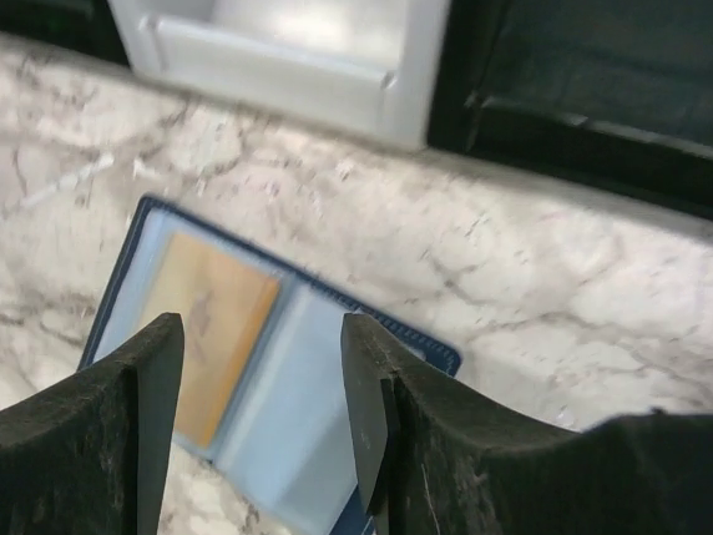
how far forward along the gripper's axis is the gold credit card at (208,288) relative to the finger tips 0.061 m
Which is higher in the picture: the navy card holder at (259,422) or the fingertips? the fingertips
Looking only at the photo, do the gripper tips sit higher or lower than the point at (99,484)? higher
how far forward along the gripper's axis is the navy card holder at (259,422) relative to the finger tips 0.013 m
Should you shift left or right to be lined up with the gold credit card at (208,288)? left
